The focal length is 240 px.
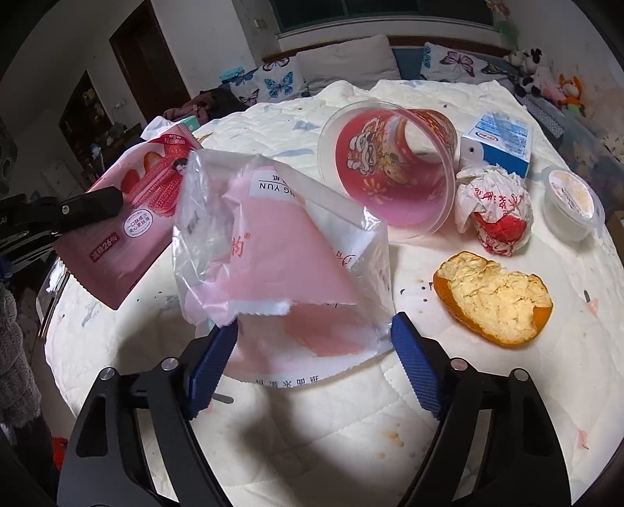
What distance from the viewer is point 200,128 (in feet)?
1.785

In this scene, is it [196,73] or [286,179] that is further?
[196,73]

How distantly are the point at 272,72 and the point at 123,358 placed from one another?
1.692m

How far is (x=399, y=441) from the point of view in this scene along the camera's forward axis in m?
0.081

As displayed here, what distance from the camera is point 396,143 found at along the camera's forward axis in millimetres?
196

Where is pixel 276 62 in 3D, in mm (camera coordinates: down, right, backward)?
(-1253, -248, -1217)

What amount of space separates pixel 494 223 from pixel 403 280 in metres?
0.067

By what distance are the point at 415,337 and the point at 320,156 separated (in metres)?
0.126

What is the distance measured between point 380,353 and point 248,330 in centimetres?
6.7

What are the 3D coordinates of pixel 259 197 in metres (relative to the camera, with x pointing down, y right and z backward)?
(-0.023, -0.023, -0.097)

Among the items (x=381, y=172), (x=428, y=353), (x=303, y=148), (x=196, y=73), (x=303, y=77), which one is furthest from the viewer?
(x=196, y=73)

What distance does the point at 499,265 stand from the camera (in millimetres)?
109

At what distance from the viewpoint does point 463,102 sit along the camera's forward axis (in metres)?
0.292

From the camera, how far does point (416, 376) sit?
0.249ft

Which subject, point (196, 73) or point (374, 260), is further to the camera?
point (196, 73)

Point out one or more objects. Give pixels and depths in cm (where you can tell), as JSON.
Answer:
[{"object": "red plastic cup", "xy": [393, 172], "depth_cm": 19.1}, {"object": "blue carton", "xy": [501, 140], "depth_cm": 14.1}, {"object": "orange peel", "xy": [495, 295], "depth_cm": 9.8}, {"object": "crumpled paper ball", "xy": [493, 208], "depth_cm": 10.7}, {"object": "small lidded tub", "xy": [573, 202]}]

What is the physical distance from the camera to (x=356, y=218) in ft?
0.396

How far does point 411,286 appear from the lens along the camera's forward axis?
0.436 ft
